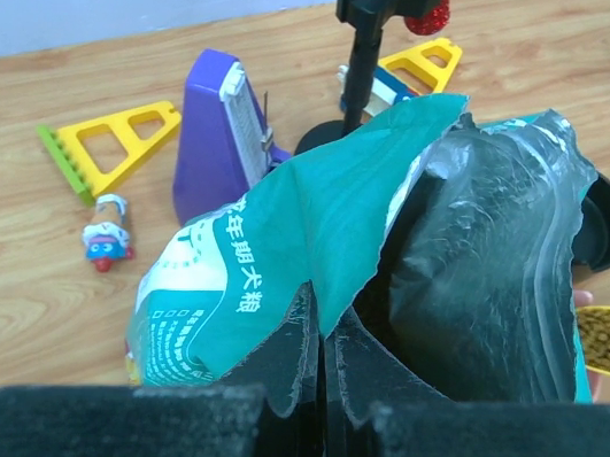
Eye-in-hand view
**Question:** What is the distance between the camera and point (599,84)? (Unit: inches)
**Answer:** Depth: 24.5 inches.

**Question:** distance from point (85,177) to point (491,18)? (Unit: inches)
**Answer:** It comes to 21.6 inches.

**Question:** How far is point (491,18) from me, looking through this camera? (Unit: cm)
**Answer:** Depth: 66.5 centimeters.

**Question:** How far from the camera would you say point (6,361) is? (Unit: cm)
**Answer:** Close to 44.8 centimeters.

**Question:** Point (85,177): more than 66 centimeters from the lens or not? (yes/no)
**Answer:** no

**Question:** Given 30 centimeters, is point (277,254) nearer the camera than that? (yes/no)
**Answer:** yes

